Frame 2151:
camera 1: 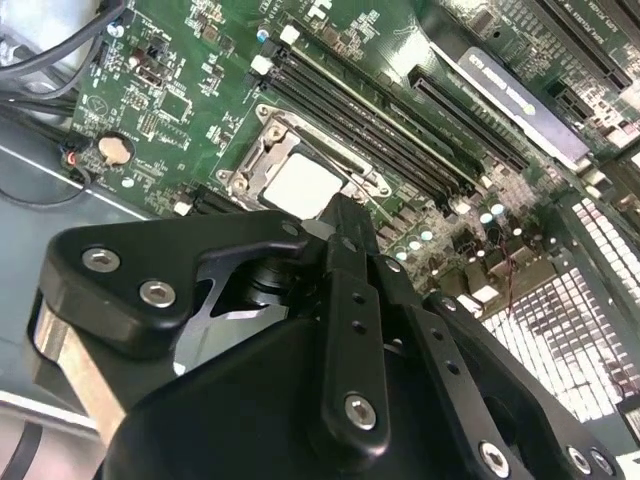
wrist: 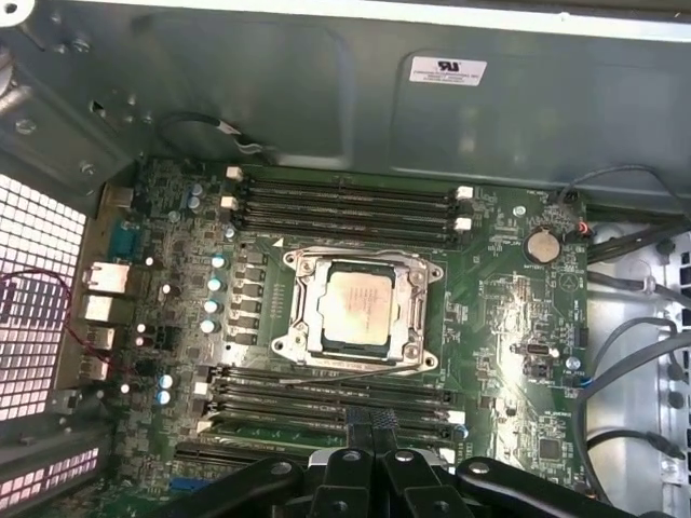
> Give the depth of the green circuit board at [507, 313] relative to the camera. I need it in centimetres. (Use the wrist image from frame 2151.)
27.1
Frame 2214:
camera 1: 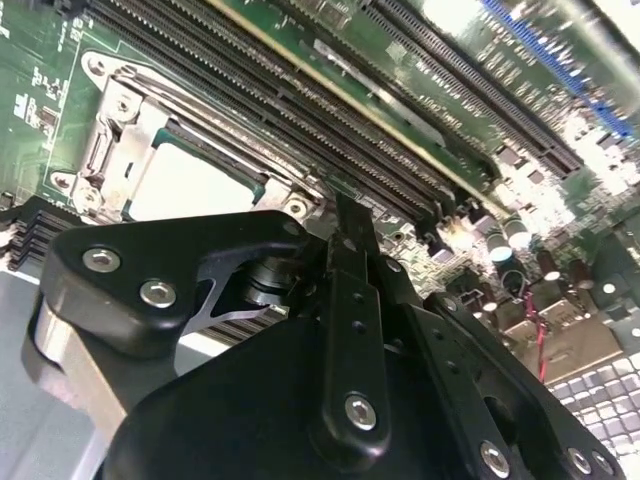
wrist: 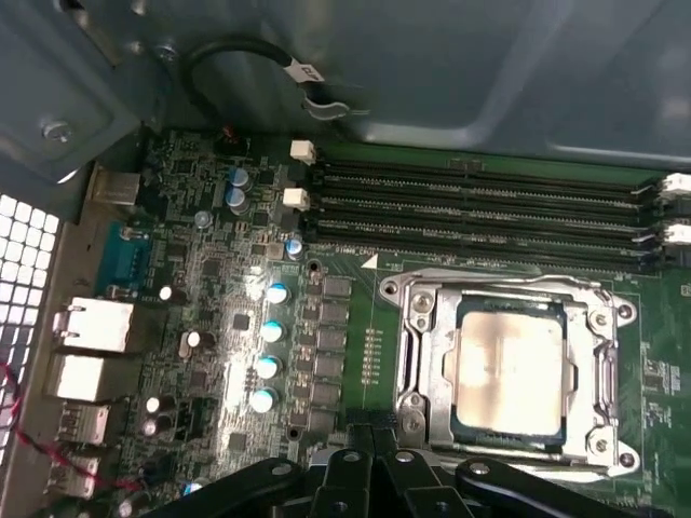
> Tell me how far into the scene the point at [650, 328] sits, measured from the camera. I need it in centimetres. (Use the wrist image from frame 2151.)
28.1
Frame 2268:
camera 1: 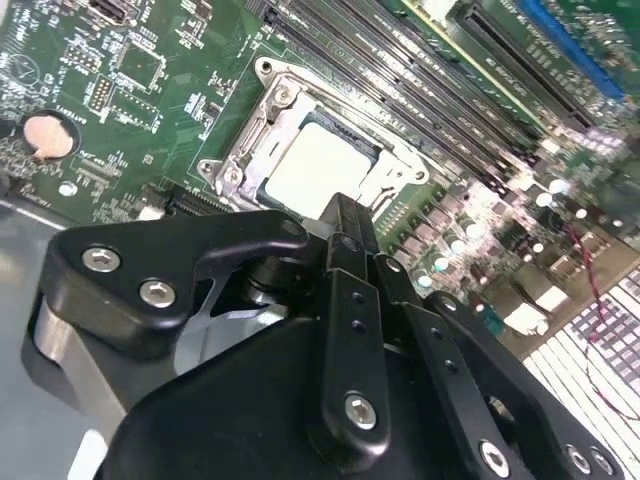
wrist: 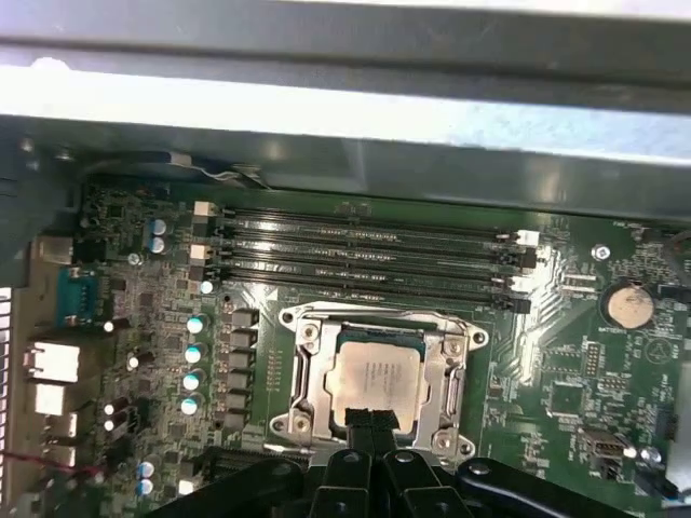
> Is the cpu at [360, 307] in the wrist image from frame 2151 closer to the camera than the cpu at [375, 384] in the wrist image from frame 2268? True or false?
False
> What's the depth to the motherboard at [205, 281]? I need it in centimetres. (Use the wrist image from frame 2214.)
18.0
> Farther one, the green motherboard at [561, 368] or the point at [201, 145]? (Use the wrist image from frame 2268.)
green motherboard at [561, 368]
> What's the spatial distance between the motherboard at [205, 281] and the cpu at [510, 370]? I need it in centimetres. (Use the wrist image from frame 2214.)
12.7
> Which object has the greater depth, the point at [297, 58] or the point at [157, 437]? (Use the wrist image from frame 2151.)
point at [157, 437]
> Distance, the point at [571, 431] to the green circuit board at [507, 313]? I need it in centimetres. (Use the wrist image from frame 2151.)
7.9
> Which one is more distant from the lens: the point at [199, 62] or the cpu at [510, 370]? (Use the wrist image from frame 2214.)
cpu at [510, 370]
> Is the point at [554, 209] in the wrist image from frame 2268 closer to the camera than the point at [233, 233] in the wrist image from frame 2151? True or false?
True
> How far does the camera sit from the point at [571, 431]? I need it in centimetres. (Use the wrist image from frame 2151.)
25.7
